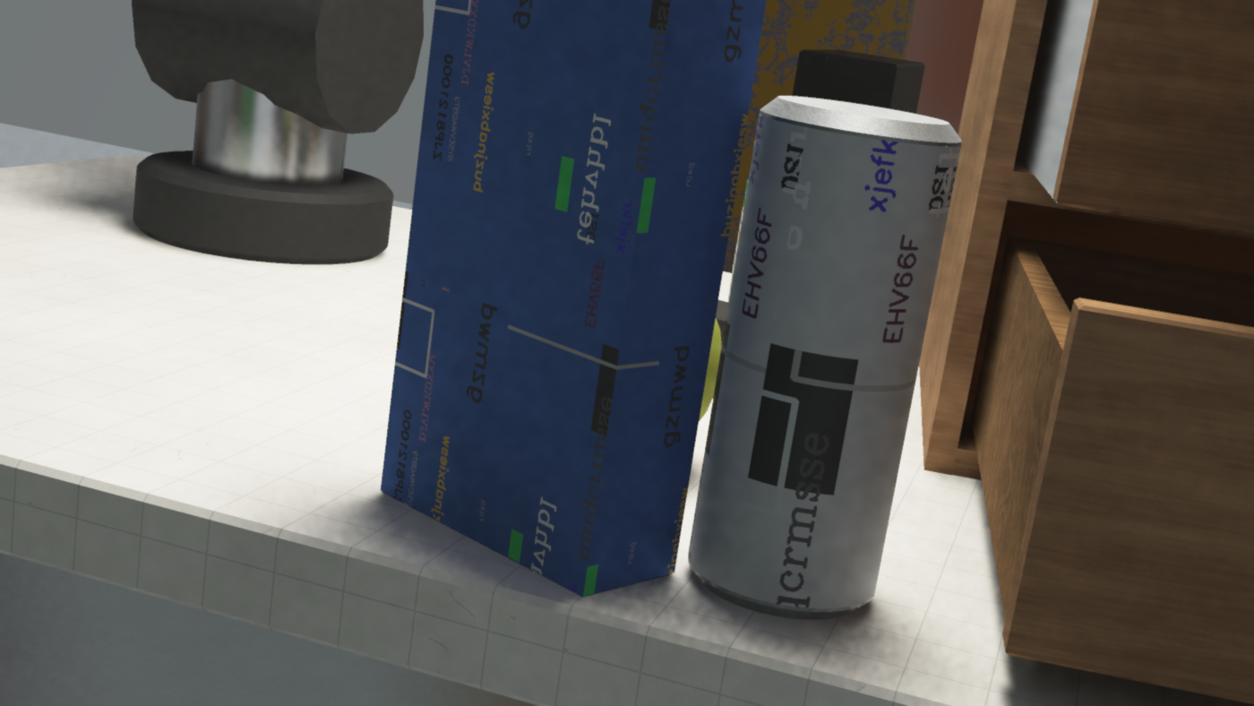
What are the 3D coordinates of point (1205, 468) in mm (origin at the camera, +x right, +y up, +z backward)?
(136, -27, -372)

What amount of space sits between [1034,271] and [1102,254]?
0.083m

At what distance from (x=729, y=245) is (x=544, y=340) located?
3367mm

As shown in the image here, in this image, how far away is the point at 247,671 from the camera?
192.8cm

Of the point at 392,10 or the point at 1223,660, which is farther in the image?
the point at 392,10

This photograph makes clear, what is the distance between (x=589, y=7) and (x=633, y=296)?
73 millimetres

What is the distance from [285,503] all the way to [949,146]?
8.23 inches

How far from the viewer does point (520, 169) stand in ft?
1.377

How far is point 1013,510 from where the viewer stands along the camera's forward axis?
1.442 ft

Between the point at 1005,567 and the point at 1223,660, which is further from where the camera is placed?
the point at 1005,567

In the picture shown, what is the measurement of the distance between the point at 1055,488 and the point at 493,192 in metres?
0.166

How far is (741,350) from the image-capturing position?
1.359ft

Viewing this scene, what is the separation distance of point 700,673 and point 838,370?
8.4cm

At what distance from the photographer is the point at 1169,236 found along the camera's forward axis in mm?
773

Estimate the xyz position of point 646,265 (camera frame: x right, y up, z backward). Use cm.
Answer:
(0.5, 2.2, -39.8)

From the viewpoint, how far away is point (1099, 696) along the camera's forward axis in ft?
1.318

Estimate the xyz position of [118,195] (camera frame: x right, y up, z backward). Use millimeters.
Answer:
(-283, 88, -882)

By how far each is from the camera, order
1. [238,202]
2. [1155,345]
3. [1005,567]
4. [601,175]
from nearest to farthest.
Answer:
[1155,345] → [601,175] → [1005,567] → [238,202]

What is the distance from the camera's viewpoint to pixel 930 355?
0.674 m

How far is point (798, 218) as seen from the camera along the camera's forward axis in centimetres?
39.8

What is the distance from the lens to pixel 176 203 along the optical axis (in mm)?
762

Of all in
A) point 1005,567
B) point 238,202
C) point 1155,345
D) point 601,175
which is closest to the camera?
point 1155,345
